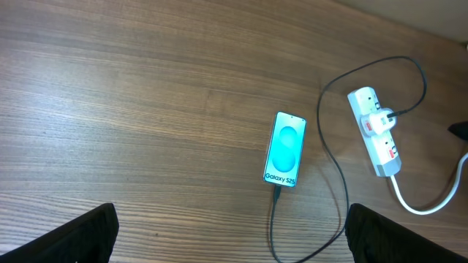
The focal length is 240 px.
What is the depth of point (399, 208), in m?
0.550
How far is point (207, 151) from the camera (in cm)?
44.4
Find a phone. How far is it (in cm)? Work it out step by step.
Position in the image: (287, 141)
Endpoints: (279, 184), (291, 115)
Size in the image = √((291 - 279)² + (184 - 115)²) = 70 px
Real size ≈ 14.3 cm
Depth = focal length · real size / size in the image = 240 · 14.3 / 70 = 49.0 cm
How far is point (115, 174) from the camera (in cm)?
39.8
